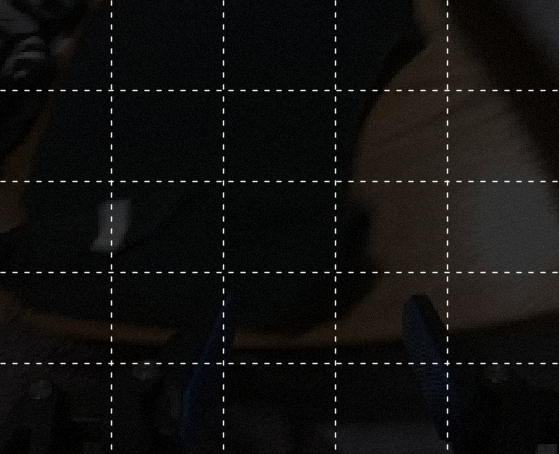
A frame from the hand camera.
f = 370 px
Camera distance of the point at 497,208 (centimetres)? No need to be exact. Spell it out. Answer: thirteen centimetres
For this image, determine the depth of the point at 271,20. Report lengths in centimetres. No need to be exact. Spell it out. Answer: twenty-five centimetres
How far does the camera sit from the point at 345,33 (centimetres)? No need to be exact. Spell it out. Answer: twenty-one centimetres
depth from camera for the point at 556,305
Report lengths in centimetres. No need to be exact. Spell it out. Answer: eleven centimetres
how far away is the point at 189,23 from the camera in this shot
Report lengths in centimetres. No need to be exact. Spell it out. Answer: thirty-one centimetres
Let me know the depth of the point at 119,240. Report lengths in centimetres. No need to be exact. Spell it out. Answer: twenty-five centimetres
